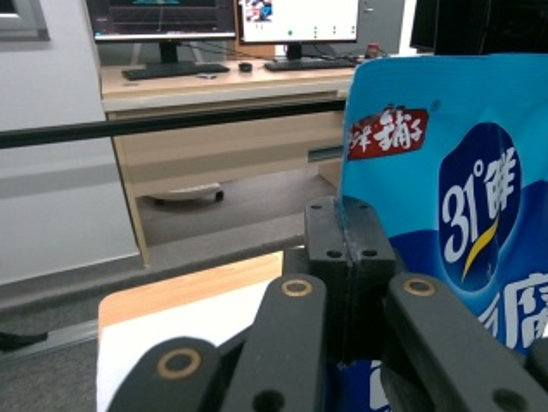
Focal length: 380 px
1. I'd like the distance from the camera to the surface at (414, 146). I need it in inches. Number only.
4.7
2. How far back from the lens is the surface at (211, 338) (inches)? Number only.
19.6
3. What's the camera's distance to the surface at (244, 248) (inches)? Number only.
68.1
4. How much farther from the camera is the surface at (57, 284) than the surface at (514, 101) (inches)? Number only.
55.3
